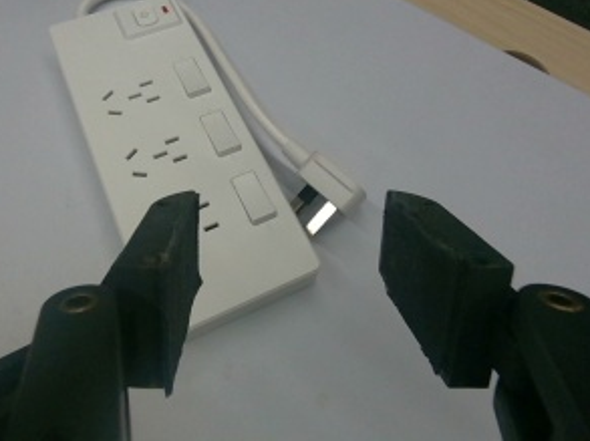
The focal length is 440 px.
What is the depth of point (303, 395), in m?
0.214
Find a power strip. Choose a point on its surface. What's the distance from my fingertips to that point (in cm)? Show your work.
Where the fingertips would meet: at (285, 224), depth ≈ 11.2 cm
Power strip: at (170, 139), depth ≈ 24.7 cm
Forward = object depth - fingertip depth = 24.7 - 11.2 = 13.5 cm
Right of the fingertips ≈ -5.4 cm
Down from the fingertips ≈ -4.0 cm
Straight-line distance = √(forward² + right² + down²) = √(13.5² + (-5.4)² + (-4.0)²) = 15.1 cm
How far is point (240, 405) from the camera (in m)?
0.211
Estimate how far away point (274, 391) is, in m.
0.214
